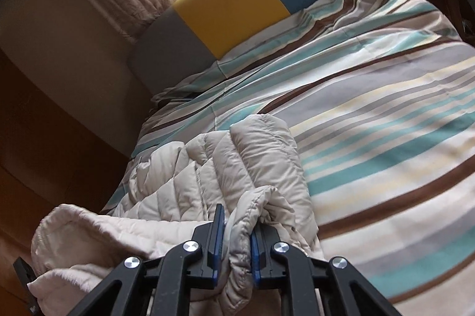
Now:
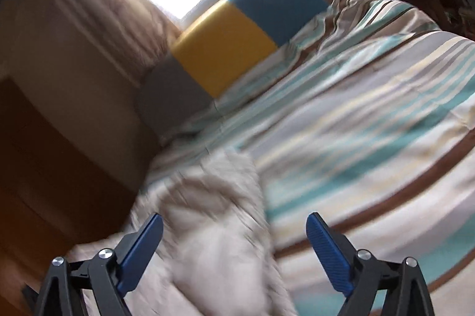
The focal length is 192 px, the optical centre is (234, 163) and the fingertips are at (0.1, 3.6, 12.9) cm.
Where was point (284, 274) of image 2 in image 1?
[330, 256]
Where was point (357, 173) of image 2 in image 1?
[397, 157]
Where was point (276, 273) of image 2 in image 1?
[322, 255]
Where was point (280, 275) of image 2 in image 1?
[326, 258]
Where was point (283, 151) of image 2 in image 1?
[317, 122]
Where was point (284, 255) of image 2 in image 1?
[328, 236]
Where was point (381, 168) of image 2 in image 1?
[417, 158]
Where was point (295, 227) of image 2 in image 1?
[336, 205]
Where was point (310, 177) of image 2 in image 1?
[349, 153]
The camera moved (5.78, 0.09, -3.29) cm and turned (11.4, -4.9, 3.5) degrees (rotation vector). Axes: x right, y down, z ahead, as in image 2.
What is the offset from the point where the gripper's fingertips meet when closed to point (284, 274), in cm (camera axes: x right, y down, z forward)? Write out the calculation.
Same point in image 1: (330, 256)
Lens distortion: too large to triangulate
Depth by eye: about 15.2 cm
Right of the camera: about 4.7 cm
Down from the camera: about 10.3 cm
From the fingertips = (right, down, depth) - fingertips = (4.7, 10.3, 15.2) - (0.1, 3.6, 12.9) = (4.6, 6.7, 2.3) cm
Between the fingers? no
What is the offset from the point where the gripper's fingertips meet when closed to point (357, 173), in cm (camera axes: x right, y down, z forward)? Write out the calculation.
Same point in image 1: (397, 157)
Lens distortion: too large to triangulate
Depth by eye: about 16.2 cm
Right of the camera: about 12.3 cm
Down from the camera: about 1.0 cm
From the fingertips = (right, down, depth) - fingertips = (12.3, 1.0, 16.2) - (0.1, 3.6, 12.9) = (12.2, -2.6, 3.3) cm
Between the fingers? no
